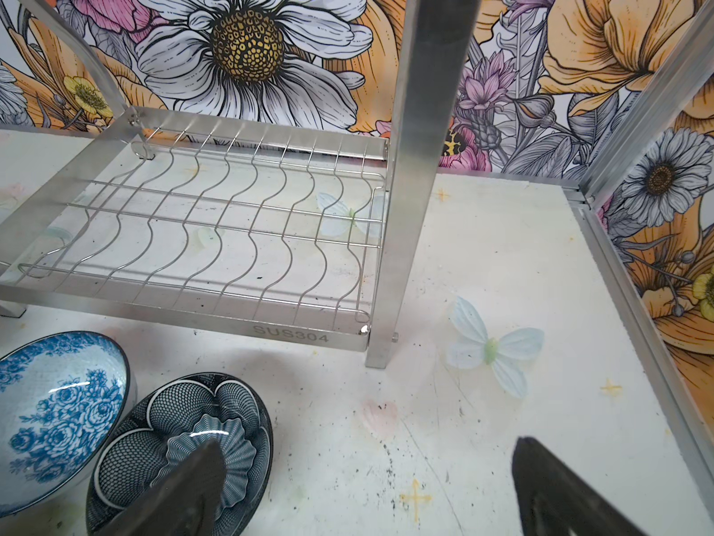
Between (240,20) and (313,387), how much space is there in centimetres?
44.0

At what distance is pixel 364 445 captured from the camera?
259 millimetres

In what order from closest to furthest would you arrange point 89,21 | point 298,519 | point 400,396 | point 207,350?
point 298,519 < point 400,396 < point 207,350 < point 89,21

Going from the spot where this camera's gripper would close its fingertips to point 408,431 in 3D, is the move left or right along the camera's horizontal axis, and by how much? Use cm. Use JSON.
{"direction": "right", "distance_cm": 4.5}

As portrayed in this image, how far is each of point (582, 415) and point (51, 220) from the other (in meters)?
0.590

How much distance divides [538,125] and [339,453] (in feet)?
1.685

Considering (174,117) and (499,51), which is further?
(174,117)

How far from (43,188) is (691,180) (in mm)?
759

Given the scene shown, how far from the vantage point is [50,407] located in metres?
0.264

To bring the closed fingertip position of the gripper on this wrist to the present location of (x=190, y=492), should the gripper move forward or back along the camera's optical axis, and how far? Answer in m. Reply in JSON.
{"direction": "back", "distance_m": 0.017}

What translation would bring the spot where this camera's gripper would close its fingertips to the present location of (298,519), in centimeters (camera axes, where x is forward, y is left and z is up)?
(13.7, 4.8, -13.0)

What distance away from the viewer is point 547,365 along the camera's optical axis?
0.306 meters

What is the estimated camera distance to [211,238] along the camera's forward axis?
0.394 m

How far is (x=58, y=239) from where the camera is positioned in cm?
38.8

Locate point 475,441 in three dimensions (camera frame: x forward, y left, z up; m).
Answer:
(0.262, -0.109, -0.149)

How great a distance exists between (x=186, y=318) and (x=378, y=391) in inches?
7.51

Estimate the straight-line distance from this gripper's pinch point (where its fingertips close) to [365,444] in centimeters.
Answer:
19.2

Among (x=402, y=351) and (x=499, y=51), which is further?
(x=499, y=51)

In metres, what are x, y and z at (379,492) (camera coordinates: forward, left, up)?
(0.239, -0.019, -0.174)

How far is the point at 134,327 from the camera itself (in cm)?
32.3

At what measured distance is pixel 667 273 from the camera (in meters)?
0.385

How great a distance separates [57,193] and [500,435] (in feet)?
1.715

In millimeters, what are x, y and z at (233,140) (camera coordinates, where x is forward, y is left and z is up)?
(449, 177, 170)

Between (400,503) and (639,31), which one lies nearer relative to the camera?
(400,503)

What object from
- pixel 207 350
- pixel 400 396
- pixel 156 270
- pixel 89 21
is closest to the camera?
pixel 400 396

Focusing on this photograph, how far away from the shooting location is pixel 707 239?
343 millimetres

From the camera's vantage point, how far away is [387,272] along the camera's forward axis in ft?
0.619
